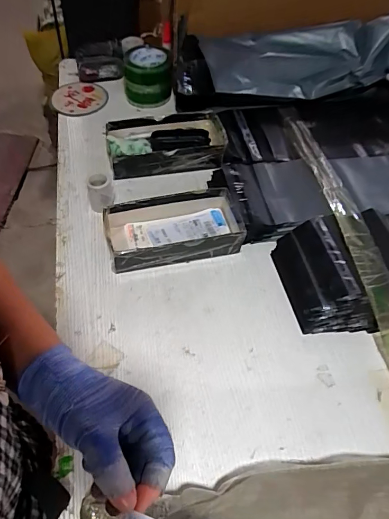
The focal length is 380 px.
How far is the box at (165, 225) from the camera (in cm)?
63.0
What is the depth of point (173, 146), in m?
0.72
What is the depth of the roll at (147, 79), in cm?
84.7
